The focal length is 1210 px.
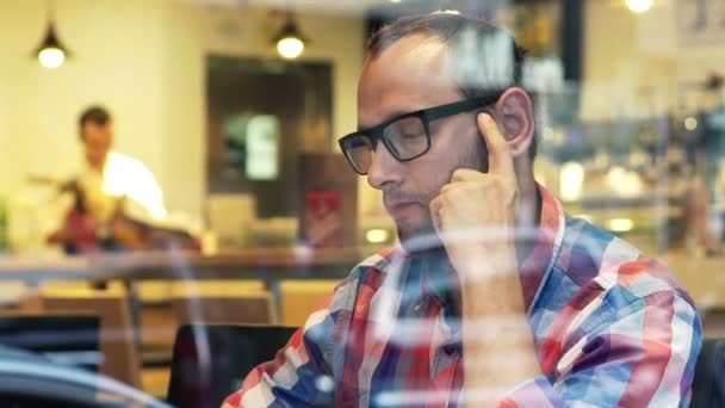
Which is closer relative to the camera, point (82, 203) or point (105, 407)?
point (105, 407)

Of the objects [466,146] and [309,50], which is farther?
[309,50]

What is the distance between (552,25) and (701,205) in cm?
122

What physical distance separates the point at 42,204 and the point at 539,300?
4818mm

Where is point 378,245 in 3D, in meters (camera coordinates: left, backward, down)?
(-0.02, -1.64, 0.06)

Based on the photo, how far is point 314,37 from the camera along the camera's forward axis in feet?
15.2

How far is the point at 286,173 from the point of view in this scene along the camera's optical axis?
487 centimetres

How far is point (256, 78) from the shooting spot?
579 cm

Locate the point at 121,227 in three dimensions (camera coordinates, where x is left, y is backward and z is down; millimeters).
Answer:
(902, -4531, 87)

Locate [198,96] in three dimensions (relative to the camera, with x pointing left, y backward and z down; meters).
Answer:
(0.93, -6.85, -0.61)

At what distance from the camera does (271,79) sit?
18.2 ft

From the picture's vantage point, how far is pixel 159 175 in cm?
672

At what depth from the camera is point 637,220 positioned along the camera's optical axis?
3859 millimetres

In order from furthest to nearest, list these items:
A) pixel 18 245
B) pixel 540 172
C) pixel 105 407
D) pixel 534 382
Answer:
pixel 18 245
pixel 105 407
pixel 540 172
pixel 534 382

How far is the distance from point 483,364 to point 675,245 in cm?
308

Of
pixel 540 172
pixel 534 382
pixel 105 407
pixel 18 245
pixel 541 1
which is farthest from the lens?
pixel 541 1

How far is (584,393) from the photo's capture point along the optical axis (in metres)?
1.06

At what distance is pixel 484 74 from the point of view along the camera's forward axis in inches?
46.6

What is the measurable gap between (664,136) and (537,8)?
130cm

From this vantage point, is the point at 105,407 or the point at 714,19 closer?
the point at 105,407

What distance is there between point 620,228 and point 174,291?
1214mm

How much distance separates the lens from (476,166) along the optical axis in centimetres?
116

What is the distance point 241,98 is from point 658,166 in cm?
210
